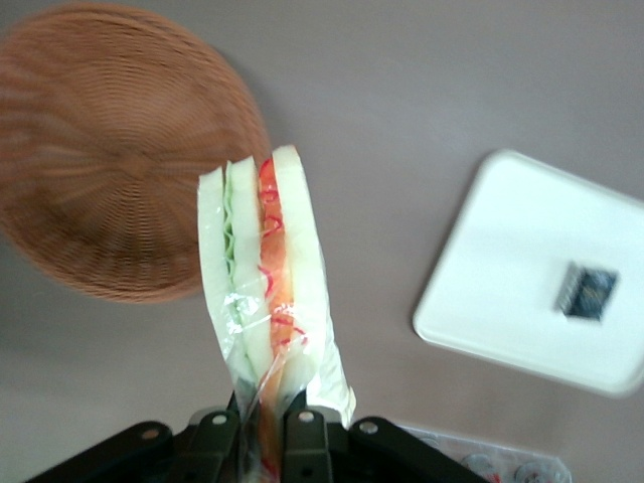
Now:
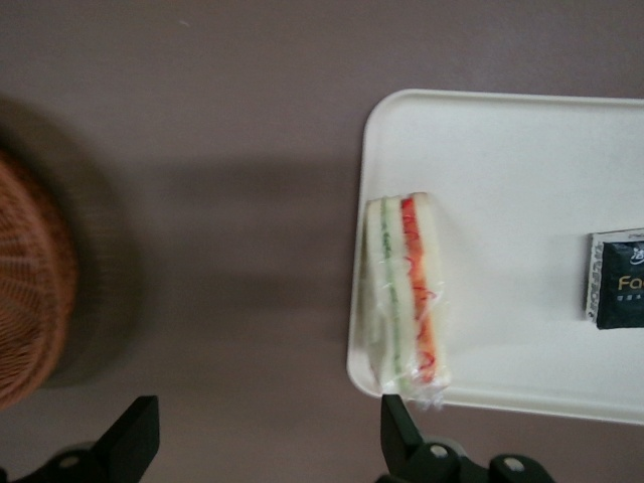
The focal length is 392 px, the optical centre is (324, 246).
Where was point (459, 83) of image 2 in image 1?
[538, 154]
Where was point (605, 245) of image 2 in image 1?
[584, 269]
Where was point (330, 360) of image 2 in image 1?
[400, 310]
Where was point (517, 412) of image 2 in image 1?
[501, 362]
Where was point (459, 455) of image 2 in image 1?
on the gripper
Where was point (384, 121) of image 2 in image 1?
[491, 163]
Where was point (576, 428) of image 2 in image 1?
[529, 376]
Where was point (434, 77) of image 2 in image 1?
[526, 146]
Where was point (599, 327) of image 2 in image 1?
[565, 314]
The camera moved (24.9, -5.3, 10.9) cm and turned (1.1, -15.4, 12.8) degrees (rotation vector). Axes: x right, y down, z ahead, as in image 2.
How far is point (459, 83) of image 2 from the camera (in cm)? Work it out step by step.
Same point in image 1: (538, 154)
Lens distortion: small
With the camera's turn undone = (538, 154) rotated by (-1.1, 15.4, -12.8) degrees = (666, 76)
Shift in x = 666 - 459 = 207 px
Pixels from centre = 666 - 324 = 342 px
Depth = (focal length * move right - pixels from centre * move ahead) / shift = (392 * 24.9 - 342 * 10.9) / 207 = (9760.8 - 3727.8) / 207 = 6033 / 207 = 29.1 cm
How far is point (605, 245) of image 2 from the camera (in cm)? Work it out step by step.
Same point in image 1: (584, 269)
Lens distortion: small
With the camera's turn undone = (584, 269) rotated by (-1.1, 15.4, -12.8) degrees = (772, 196)
Shift in x = 772 - 605 = 167 px
Pixels from centre = 772 - 324 = 448 px
Depth = (focal length * move right - pixels from centre * move ahead) / shift = (392 * 24.9 - 448 * 10.9) / 167 = (9760.8 - 4883.2) / 167 = 4877.6 / 167 = 29.2 cm
